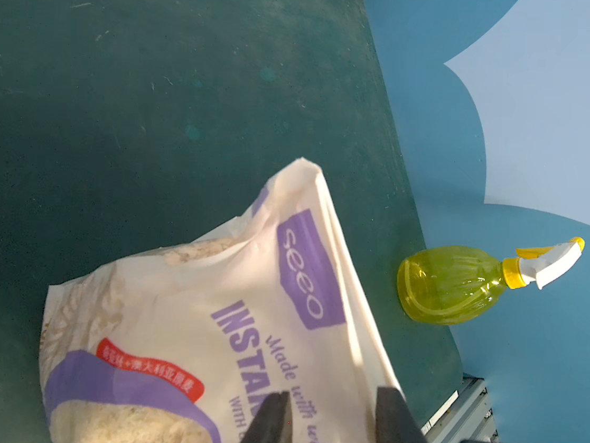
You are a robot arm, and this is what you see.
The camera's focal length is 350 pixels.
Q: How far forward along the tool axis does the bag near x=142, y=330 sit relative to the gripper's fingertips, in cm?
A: 2.9
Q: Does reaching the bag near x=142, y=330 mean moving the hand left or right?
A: left
